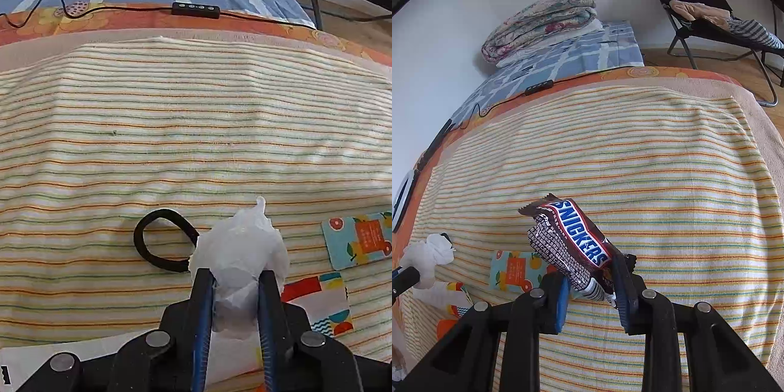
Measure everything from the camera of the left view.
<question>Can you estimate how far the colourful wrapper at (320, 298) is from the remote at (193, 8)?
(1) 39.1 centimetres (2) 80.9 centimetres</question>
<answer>(1)</answer>
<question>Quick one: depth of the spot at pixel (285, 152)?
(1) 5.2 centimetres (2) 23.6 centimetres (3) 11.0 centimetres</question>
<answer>(2)</answer>
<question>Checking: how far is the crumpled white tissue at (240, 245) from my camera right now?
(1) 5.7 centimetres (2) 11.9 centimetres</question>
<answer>(2)</answer>
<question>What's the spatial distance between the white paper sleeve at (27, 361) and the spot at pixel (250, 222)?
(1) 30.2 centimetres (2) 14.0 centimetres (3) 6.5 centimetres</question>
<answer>(2)</answer>
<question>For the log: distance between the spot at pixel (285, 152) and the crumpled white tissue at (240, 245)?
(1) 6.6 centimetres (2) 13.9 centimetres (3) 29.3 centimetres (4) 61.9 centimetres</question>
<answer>(2)</answer>
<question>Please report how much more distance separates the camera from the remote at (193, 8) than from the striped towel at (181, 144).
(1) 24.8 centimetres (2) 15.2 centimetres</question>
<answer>(2)</answer>
